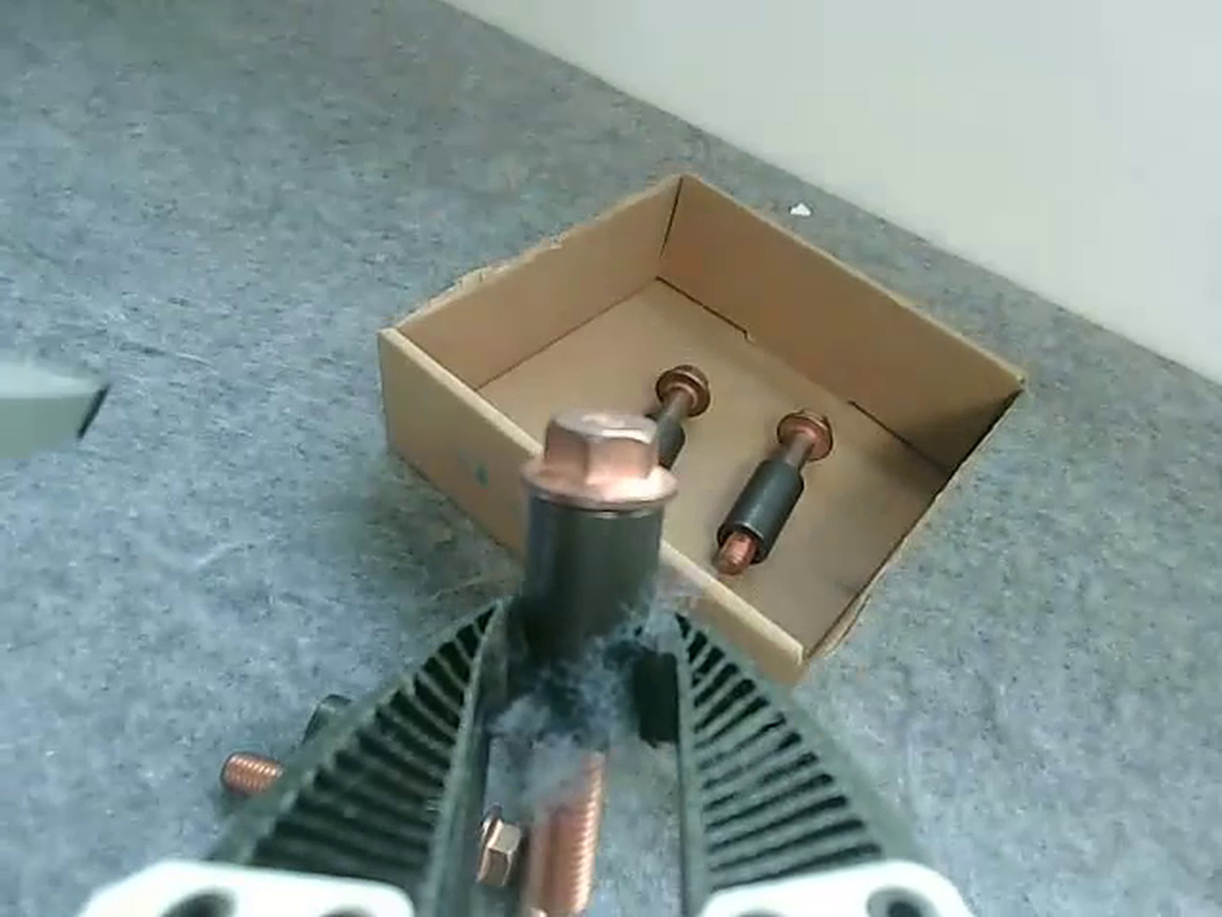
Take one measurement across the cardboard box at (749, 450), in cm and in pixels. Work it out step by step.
True size ≈ 17.4 cm
Opposite edges: (469, 276), (900, 545)
Size in the image = √((900 - 469)² + (545 - 276)²) = 508 px
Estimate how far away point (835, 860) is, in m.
0.08
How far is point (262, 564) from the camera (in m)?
0.25
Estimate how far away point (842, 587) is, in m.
0.29
